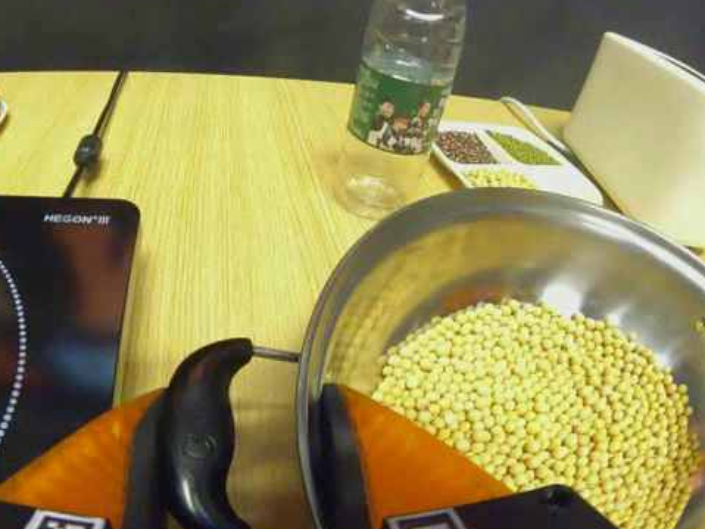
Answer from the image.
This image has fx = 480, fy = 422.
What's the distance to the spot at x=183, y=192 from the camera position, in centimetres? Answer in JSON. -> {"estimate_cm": 30}
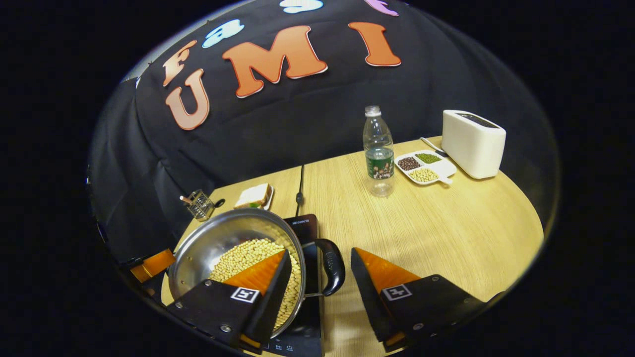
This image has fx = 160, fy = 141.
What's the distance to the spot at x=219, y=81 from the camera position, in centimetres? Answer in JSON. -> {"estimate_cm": 43}
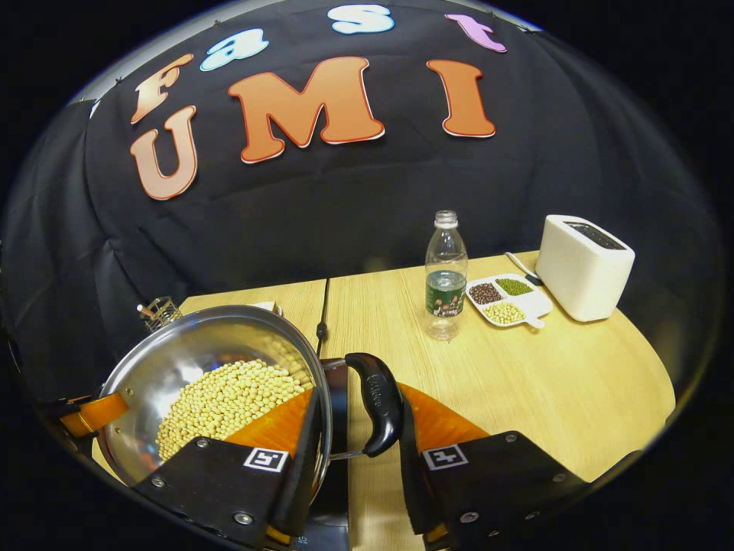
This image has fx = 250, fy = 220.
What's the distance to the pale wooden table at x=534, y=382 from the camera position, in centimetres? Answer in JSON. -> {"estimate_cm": 26}
